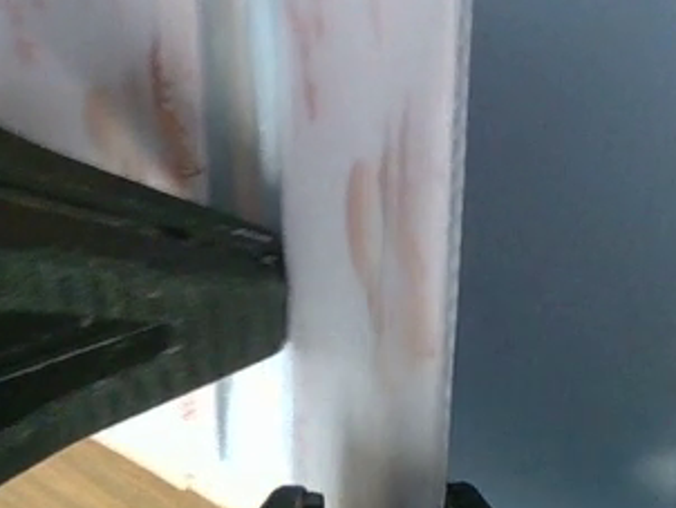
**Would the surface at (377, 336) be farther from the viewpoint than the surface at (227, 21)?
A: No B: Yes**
A

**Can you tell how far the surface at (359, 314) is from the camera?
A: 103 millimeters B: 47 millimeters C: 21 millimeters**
A

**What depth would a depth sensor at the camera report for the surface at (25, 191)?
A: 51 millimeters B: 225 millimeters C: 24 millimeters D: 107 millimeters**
D

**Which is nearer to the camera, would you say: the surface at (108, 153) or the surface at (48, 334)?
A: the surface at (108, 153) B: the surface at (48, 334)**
B

